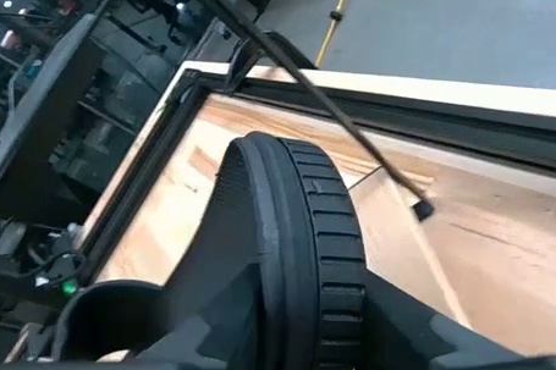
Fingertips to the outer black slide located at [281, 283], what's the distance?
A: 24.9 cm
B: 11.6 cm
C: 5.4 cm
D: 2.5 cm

D

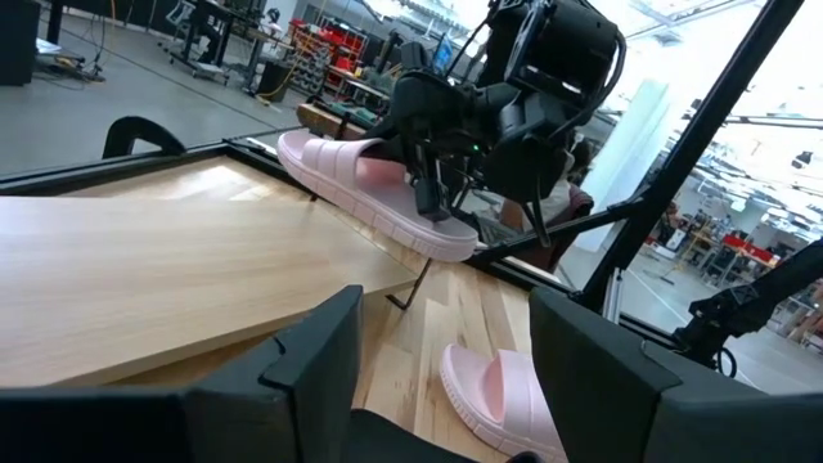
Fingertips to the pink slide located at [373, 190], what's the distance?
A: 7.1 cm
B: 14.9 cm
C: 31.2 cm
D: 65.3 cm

C

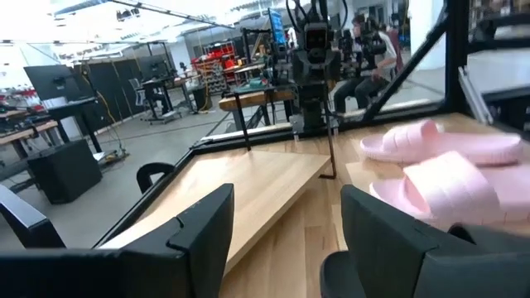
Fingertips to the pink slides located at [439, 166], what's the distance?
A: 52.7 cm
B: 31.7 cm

B

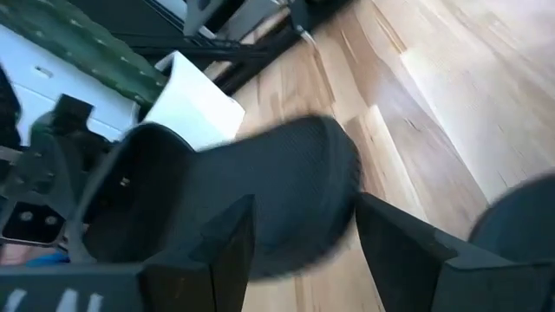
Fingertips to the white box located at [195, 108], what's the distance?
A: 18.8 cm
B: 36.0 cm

B

